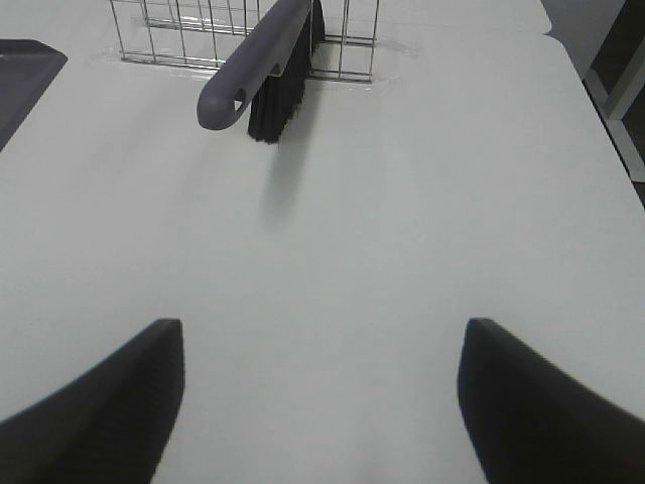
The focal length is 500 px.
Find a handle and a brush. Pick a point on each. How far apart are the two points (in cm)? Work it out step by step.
Handle: pixel (260, 55), depth ~ 35.9 cm
Brush: pixel (263, 75), depth ~ 36.7 cm
Offset in the image plane ~ 1.1 cm
Depth offset = 36.7 - 35.9 = 0.8 cm
Total distance = sqrt(offset in the image plane**2 + depth offset**2) = sqrt(1.1**2 + 0.8**2) = 1.4 cm
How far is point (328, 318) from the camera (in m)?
0.385
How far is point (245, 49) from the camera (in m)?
0.357
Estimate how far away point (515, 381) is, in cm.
9.3
